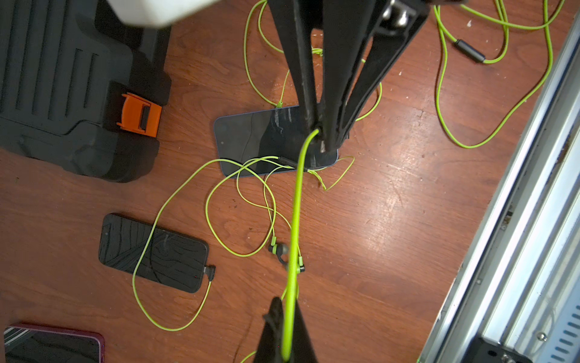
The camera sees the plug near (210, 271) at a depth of 11.0 in.
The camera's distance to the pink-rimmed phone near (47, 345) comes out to 12.0 in.
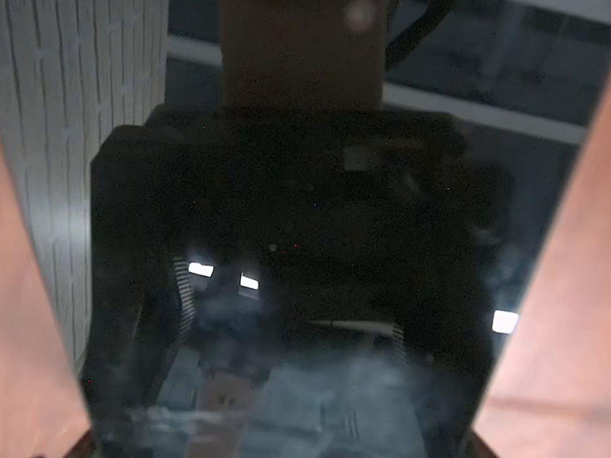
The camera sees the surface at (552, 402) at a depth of 4.9 in.
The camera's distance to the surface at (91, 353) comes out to 2.6 in.
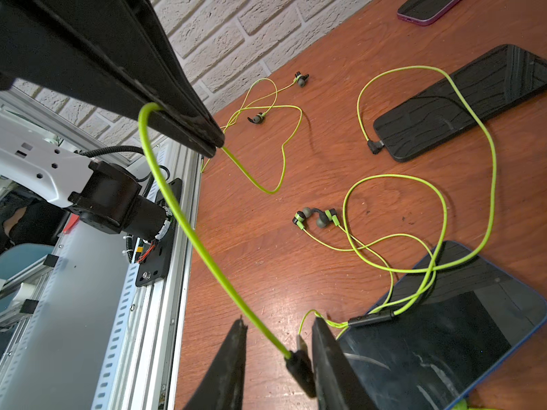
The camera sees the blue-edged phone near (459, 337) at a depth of 6.0 in.
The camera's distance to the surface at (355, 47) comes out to 14.1 in.
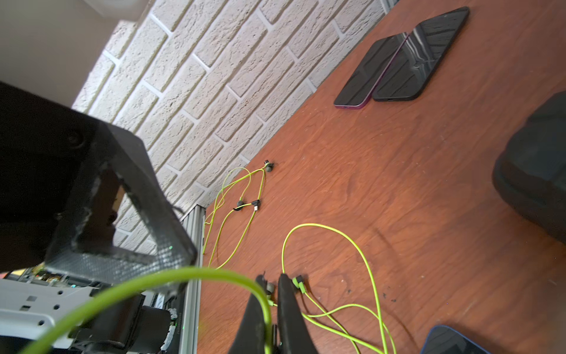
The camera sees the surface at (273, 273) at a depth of 11.1 in.
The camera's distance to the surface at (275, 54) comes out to 19.0 in.
